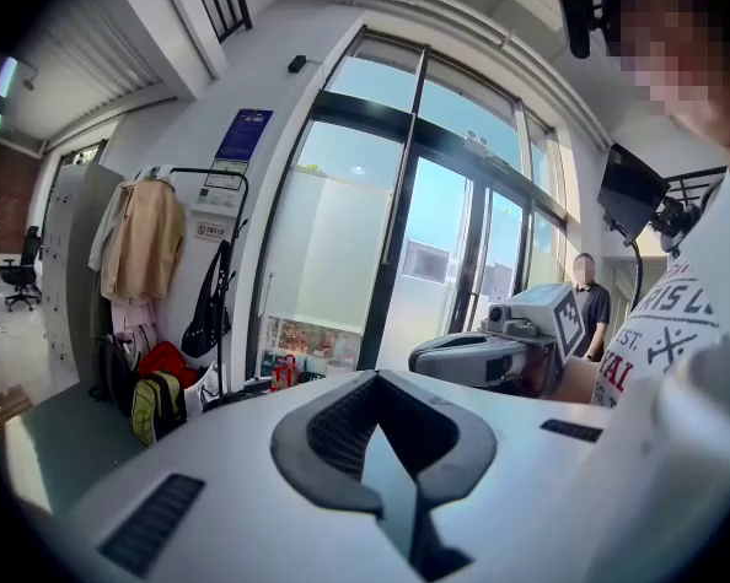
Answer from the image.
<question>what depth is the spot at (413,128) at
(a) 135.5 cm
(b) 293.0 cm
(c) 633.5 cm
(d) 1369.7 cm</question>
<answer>(a)</answer>
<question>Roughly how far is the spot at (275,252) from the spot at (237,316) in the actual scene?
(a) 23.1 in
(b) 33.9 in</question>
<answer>(a)</answer>
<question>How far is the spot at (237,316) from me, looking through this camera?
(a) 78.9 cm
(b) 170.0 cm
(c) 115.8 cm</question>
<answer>(c)</answer>
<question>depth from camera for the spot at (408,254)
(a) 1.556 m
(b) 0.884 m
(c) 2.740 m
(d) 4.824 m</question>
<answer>(a)</answer>
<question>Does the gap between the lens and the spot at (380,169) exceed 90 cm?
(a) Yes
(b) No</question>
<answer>(a)</answer>
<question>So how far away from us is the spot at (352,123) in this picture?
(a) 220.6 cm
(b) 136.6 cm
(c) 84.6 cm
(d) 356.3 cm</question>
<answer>(b)</answer>
